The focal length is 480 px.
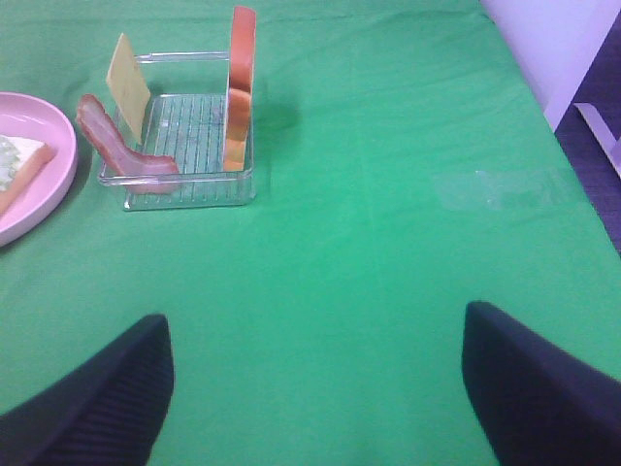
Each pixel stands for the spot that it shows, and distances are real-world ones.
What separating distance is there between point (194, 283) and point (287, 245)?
86mm

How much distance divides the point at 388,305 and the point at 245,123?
0.663 feet

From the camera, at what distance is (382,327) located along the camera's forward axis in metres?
0.381

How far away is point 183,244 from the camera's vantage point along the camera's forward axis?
429 mm

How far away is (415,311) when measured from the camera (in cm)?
39.1

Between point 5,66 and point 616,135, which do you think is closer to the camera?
point 5,66

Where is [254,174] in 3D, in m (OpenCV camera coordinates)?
(-0.056, -0.042, 0.485)

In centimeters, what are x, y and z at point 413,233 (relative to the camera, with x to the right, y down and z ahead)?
(9.4, 1.6, 44.0)

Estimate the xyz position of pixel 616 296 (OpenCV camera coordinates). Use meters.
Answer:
(0.252, 0.066, 0.403)

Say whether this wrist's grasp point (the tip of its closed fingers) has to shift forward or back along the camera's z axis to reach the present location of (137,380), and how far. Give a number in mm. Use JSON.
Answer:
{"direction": "back", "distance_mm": 23}

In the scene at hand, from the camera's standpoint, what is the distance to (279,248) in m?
0.428

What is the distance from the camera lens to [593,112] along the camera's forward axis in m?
1.636

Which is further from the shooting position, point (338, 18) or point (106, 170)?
point (338, 18)

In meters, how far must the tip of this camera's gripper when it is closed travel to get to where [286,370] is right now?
0.252

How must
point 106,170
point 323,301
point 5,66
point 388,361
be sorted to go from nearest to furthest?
point 388,361
point 323,301
point 106,170
point 5,66

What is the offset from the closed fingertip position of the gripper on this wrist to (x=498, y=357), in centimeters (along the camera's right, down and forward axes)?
(3.9, -0.2, -1.9)

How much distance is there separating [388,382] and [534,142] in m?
0.319

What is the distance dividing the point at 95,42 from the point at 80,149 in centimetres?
20.2

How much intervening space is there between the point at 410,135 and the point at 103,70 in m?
0.373

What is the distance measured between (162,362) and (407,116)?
0.479m

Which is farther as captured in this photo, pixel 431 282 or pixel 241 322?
pixel 431 282

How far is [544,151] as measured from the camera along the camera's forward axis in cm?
51.2

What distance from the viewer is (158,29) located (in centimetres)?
64.6

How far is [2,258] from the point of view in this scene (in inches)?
16.35

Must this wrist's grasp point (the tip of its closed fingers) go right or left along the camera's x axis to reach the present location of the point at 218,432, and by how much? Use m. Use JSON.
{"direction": "left", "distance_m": 0.062}

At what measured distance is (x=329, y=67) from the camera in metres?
0.603

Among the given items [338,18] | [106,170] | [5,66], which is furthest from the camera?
[338,18]
